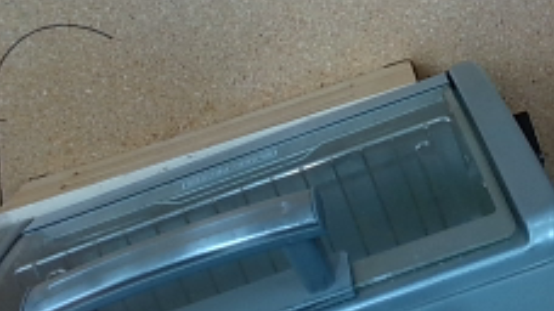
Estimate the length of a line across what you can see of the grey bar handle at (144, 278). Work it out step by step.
Actual size ≈ 12.7 cm
Edge pixels: (22, 307), (320, 238)
Size in the image = √((320 - 22)² + (307 - 238)²) = 306 px
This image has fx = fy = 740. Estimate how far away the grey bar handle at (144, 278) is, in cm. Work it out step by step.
Distance from the camera = focal length × actual size / size in the image = 740 × 12.7 / 306 = 30.7 cm
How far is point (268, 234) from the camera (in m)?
0.297
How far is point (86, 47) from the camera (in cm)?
53.8
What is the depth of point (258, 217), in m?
0.303
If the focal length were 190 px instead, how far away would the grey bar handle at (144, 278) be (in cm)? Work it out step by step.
Distance from the camera = focal length × actual size / size in the image = 190 × 12.7 / 306 = 7.9 cm
